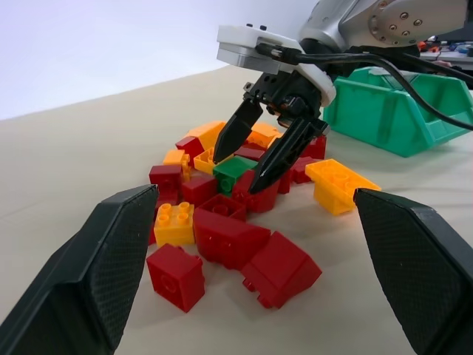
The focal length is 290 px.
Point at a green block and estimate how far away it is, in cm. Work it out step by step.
Location: (227, 171)
Opposite edges: (218, 186), (242, 157)
Apparent span = √((242 − 218)² + (186 − 157)²) = 38 px
Real span ≈ 3.9 cm
Distance = focal length × real span / apparent span = 290 × 3.9 / 38 = 29.8 cm
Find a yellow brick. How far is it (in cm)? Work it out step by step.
Location: (337, 183)
Opposite edges: (324, 208), (348, 169)
Apparent span = √((348 − 324)² + (208 − 169)²) = 46 px
Real span ≈ 3.9 cm
Distance = focal length × real span / apparent span = 290 × 3.9 / 46 = 24.6 cm
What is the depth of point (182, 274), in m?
0.163
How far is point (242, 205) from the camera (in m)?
0.238
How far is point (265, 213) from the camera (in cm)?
26.2
